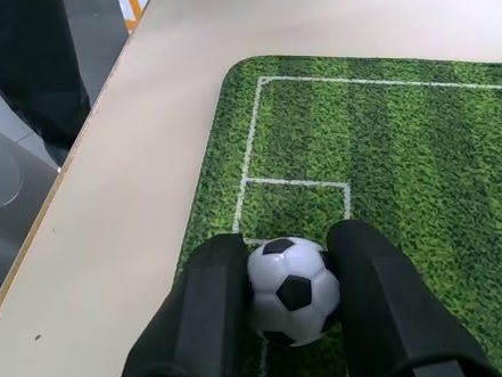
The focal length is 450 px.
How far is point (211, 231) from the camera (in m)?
0.122
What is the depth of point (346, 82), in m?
0.156
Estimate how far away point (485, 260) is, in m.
0.112
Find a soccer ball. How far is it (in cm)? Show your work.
Pixel: (295, 302)
Edges: (292, 237), (295, 345)
Span in the image = √((295 − 292)² + (345 − 237)²) = 108 px
Real span ≈ 2.0 cm
Distance from the camera = focal length × real span ÷ span in the image = 450 × 2.0 ÷ 108 = 8.3 cm
